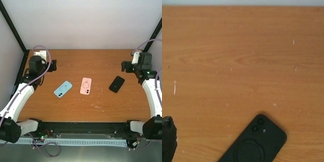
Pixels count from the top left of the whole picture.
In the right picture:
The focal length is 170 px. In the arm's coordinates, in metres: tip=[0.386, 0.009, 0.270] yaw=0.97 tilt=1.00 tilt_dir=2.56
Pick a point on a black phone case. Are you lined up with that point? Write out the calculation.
Black phone case: at (251, 149)
Going straight down, the gripper lands at: (262, 152)
Gap right in the picture ≈ -0.021 m
Gap up in the picture ≈ 0.005 m
Picture right, in the arm's axes = (cos(yaw), sin(yaw)) = (cos(0.97), sin(0.97)) = (0.565, 0.825)
Picture up, in the arm's axes = (-sin(yaw), cos(yaw)) = (-0.825, 0.565)
Move = gap right * picture right + gap up * picture up = -0.021 * (0.565, 0.825) + 0.005 * (-0.825, 0.565) = (-0.016, -0.015) m
Goal = tip + move = (0.386, 0.009) + (-0.016, -0.015) = (0.370, -0.006) m
Distance to move = sqrt((-0.016)^2 + (-0.015)^2) = 0.022 m
Lined up (within 0.02 m)? 0.022 >= 0.02, so no
